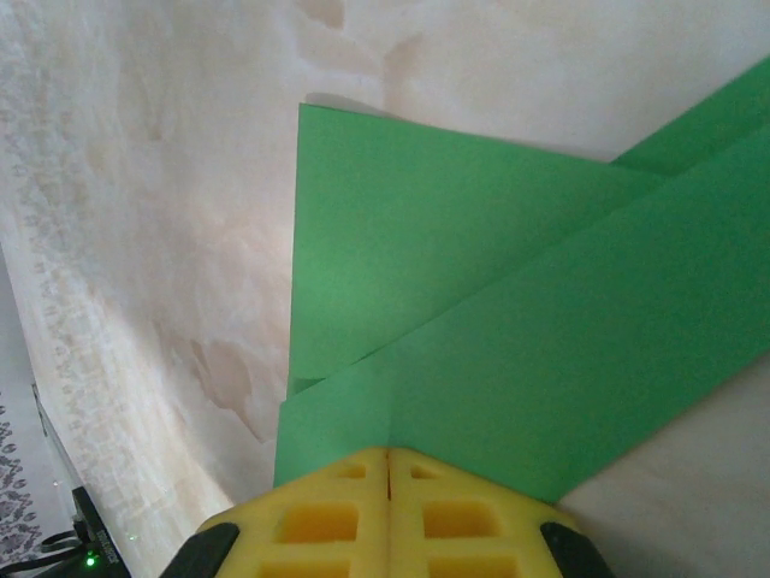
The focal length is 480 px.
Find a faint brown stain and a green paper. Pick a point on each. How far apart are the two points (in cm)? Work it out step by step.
Faint brown stain: at (325, 17), depth ≈ 8.0 cm
Green paper: at (527, 385), depth ≈ 6.7 cm
Difference across the image ≈ 6.7 cm
Depth difference = 8.0 − 6.7 = 1.3 cm
Total distance = √(difference across the image² + depth difference²) = √(6.7² + 1.3²) = 6.8 cm
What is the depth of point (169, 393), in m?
0.192
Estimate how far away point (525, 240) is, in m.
0.063
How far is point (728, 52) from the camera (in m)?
0.043
